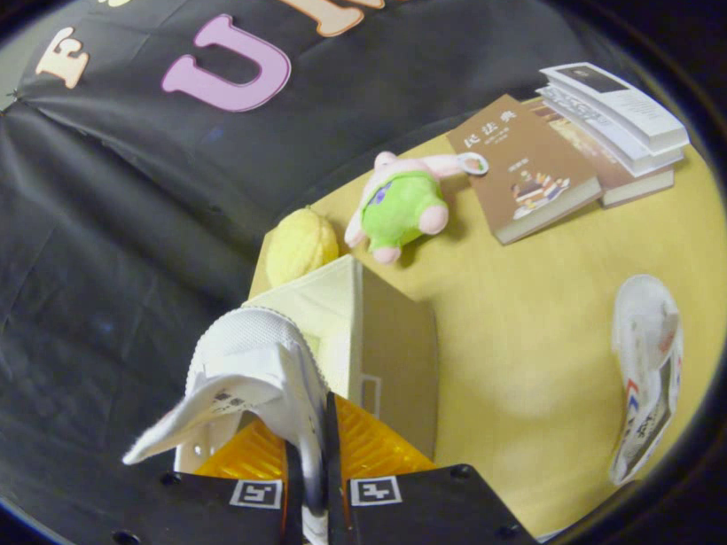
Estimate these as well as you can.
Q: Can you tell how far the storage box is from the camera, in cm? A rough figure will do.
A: roughly 22 cm
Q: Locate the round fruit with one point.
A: column 301, row 245
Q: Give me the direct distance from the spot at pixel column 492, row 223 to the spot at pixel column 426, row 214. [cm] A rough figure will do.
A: roughly 9 cm
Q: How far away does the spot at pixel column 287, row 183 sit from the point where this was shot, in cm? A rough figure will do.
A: roughly 83 cm
